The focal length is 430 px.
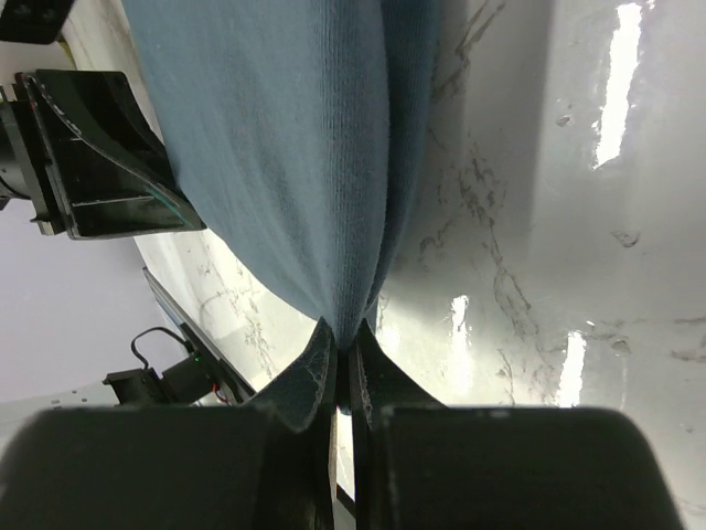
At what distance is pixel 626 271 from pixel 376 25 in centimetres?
7.8

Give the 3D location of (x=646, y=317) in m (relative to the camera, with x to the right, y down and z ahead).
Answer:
(0.067, 0.012, 0.096)

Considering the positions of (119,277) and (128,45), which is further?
(119,277)

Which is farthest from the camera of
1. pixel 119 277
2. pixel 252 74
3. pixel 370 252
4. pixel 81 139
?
pixel 119 277

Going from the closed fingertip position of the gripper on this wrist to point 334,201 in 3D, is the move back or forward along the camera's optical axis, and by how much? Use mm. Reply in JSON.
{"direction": "back", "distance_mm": 41}

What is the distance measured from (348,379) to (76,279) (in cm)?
84.2

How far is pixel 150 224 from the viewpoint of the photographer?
10.83 inches

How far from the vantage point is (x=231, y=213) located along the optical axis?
22.1 centimetres

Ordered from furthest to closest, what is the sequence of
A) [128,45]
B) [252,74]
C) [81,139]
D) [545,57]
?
1. [128,45]
2. [81,139]
3. [252,74]
4. [545,57]

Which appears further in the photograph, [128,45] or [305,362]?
[128,45]

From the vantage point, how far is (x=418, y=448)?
0.032 meters

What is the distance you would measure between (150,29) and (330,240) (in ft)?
0.611

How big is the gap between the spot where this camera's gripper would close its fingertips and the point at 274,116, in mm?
77

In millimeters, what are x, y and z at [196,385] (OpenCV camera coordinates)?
(-217, 169, 605)

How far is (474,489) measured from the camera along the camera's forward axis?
3.0 cm

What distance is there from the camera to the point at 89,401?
0.522 meters

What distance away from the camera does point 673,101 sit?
0.248 feet

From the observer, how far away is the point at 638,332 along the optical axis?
0.100m

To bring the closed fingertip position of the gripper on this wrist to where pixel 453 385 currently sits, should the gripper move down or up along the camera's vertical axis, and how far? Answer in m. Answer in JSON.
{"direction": "down", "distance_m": 0.026}

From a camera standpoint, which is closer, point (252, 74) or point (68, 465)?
point (68, 465)

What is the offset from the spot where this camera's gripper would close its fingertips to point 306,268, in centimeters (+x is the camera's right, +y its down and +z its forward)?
(-1.5, -2.0, 1.2)

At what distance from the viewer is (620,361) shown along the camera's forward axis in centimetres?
10.7

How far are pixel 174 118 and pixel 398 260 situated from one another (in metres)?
0.162

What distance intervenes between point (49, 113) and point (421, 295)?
0.240 meters

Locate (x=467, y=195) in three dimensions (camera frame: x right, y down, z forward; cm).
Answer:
(3.3, -2.0, 12.2)

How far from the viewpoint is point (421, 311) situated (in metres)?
0.164
